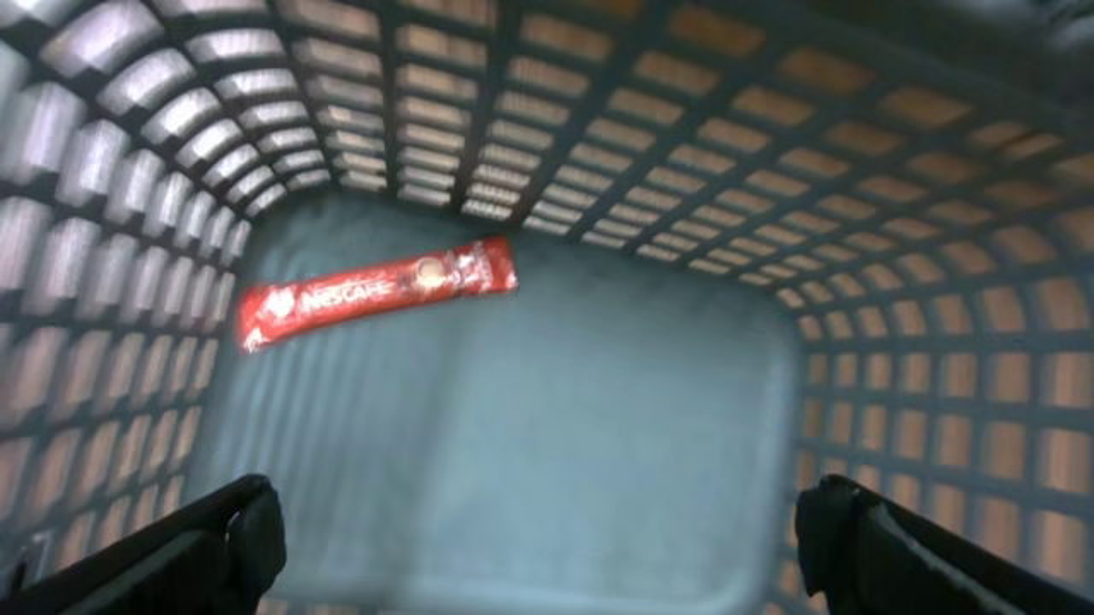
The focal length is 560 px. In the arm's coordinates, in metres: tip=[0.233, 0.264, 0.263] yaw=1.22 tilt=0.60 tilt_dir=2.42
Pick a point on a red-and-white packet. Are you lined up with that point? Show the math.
Red-and-white packet: pixel (291, 308)
Going straight down, the gripper lands at: (446, 404)
Error right in the image ≈ -0.087 m
Error up in the image ≈ 0.055 m
Image right, in the arm's axes = (cos(yaw), sin(yaw)) = (cos(1.22), sin(1.22)) = (0.344, 0.939)
Image up, in the arm's axes = (-sin(yaw), cos(yaw)) = (-0.939, 0.344)
Move = error right × image right + error up × image up = -0.087 × (0.344, 0.939) + 0.055 × (-0.939, 0.344) = (-0.082, -0.063) m
Goal = tip + move = (0.233, 0.264) + (-0.082, -0.063) = (0.151, 0.201) m
Length of the move = √((-0.082)² + (-0.063)²) = 0.103 m
Lined up (within 0.02 m)? 0.103 ≥ 0.02, so no
